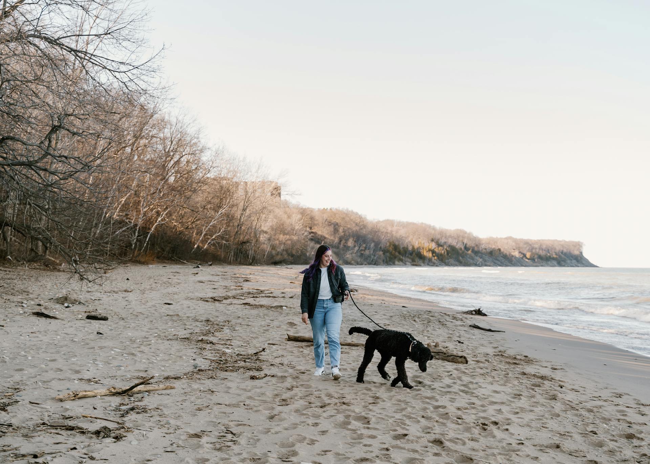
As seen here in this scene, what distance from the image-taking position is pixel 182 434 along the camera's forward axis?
4.27 meters

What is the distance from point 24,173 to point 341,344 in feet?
20.5

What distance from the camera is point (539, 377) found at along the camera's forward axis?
7.74 m

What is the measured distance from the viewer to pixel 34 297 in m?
11.9

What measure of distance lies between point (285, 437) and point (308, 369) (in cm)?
281

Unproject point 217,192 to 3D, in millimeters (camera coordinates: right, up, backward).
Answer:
(-10228, 3789, -43750)

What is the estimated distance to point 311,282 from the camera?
260 inches

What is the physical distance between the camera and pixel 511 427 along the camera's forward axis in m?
4.97

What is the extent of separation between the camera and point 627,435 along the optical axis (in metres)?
4.96

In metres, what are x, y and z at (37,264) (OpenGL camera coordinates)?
(-12.87, -1.47, -20.64)

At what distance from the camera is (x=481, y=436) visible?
4.68 m

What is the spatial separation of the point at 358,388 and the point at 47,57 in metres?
6.30

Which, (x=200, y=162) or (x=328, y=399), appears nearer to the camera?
(x=328, y=399)

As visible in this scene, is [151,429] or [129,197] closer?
[151,429]

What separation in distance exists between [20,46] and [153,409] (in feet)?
18.3

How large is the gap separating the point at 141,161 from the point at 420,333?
25.2 m

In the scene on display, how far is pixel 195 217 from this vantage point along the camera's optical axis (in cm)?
4038

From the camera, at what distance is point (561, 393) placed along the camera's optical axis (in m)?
6.71

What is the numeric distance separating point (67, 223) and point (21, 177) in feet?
6.99

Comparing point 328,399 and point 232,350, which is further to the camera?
point 232,350

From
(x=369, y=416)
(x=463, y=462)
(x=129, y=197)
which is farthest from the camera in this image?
(x=129, y=197)

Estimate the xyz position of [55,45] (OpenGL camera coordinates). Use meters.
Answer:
(-3.94, 2.73, -6.73)

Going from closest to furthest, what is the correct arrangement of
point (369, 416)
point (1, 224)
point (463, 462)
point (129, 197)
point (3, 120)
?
point (463, 462) → point (369, 416) → point (3, 120) → point (1, 224) → point (129, 197)
